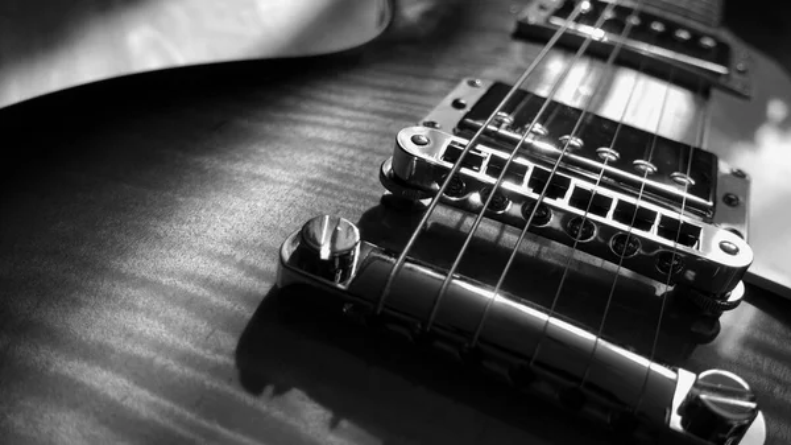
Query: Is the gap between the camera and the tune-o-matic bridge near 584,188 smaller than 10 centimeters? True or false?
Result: false
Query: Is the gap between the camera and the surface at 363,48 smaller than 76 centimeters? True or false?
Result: true
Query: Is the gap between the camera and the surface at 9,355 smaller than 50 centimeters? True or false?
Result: true
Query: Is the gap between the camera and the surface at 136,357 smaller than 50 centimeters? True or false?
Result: true
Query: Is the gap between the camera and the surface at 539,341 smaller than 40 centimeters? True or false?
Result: true
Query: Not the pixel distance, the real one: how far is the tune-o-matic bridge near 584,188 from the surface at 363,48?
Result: approximately 10.1 centimeters
